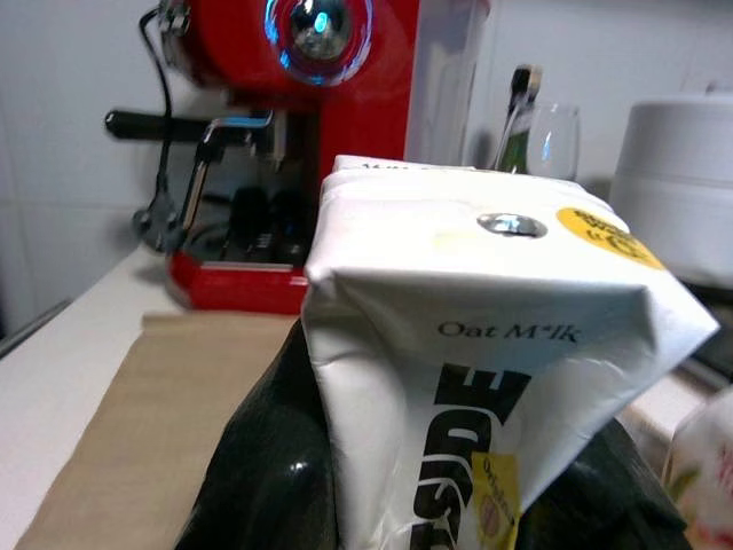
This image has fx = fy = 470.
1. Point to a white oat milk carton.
(x=480, y=344)
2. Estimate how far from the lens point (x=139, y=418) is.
25.0 centimeters
